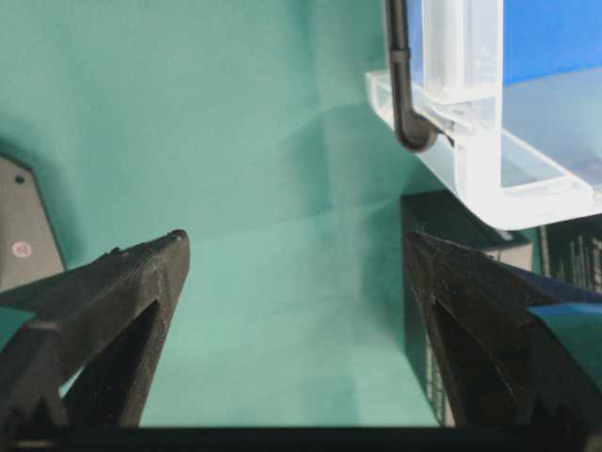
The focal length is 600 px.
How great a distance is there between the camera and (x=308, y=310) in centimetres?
45.1

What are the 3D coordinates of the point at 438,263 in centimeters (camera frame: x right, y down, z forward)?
(3.3, 0.9, 13.3)

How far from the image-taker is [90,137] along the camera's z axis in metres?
0.371

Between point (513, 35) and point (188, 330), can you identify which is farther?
point (188, 330)

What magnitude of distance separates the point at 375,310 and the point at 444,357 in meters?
0.332

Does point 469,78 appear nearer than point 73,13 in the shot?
Yes

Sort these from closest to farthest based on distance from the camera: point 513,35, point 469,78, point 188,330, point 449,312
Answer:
1. point 449,312
2. point 469,78
3. point 513,35
4. point 188,330

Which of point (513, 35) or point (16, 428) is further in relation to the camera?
point (513, 35)

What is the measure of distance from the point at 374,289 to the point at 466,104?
24.7 cm

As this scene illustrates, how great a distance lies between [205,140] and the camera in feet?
1.263

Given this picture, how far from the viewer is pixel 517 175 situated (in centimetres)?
27.3

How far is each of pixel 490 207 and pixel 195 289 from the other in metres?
0.241

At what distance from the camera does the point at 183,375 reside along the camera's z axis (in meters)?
0.454

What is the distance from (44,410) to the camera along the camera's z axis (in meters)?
0.091

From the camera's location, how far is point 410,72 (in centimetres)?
29.1

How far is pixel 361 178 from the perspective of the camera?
417 millimetres

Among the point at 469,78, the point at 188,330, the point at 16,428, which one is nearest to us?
the point at 16,428

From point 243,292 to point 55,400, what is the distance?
0.342m

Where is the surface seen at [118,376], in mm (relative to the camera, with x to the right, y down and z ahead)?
(-38, 34, 131)

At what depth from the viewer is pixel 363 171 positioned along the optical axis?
415 mm

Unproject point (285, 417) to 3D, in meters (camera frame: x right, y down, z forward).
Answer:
(-0.005, 0.160, 0.489)

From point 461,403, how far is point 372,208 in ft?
1.006

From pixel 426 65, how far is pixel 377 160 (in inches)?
7.13
